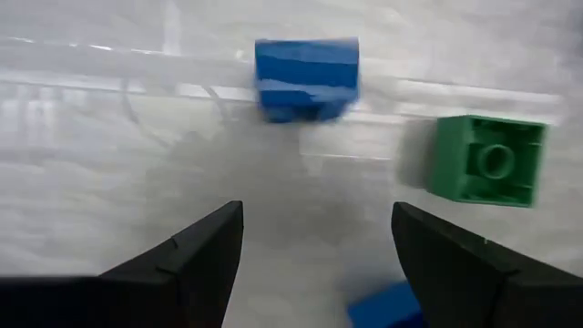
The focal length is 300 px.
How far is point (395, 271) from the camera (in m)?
0.139
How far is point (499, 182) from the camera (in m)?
0.120
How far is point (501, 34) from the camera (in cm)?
13.5
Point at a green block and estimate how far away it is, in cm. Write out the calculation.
Pixel: (488, 147)
Edge pixels: (482, 202), (492, 118)
Apparent span = √((492 − 482)² + (202 − 118)²) = 85 px
Real span ≈ 3.3 cm
Depth = focal length × real span / apparent span = 300 × 3.3 / 85 = 11.6 cm
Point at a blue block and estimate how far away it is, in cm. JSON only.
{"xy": [389, 309], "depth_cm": 12.3}
